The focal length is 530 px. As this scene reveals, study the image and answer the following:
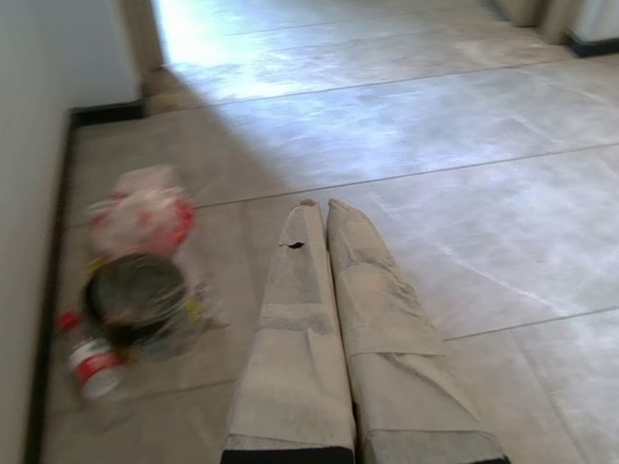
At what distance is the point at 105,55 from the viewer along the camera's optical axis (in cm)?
120.2

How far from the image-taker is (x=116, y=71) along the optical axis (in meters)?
1.236

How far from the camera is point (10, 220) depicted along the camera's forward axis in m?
0.801

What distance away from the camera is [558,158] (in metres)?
1.208

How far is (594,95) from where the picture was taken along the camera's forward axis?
4.523 ft

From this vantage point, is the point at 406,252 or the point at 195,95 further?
the point at 195,95

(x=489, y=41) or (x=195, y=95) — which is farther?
(x=489, y=41)

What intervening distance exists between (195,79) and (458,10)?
87.2 centimetres

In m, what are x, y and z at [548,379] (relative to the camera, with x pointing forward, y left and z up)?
(0.835, -0.363, -0.227)

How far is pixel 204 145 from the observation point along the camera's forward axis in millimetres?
1242

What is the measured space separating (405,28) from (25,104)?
1122mm

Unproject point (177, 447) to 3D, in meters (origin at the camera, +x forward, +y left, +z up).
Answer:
(0.750, 0.192, -0.311)

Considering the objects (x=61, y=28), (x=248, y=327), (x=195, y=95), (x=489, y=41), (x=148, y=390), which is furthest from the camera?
(x=489, y=41)

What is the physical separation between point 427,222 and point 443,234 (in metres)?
0.042

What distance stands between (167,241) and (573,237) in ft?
2.488

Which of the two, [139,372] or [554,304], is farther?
[554,304]

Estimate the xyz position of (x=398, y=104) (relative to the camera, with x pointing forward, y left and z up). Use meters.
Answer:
(1.355, -0.217, 0.314)

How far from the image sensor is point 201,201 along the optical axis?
1.106 meters

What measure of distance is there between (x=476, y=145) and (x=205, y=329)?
0.746m

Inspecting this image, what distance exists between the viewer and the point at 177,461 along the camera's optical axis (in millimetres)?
736

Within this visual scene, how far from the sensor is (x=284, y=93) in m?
1.393

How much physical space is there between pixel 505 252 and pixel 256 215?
48.2cm

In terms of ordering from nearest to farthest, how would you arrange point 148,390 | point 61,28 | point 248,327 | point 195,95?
point 148,390 → point 248,327 → point 61,28 → point 195,95
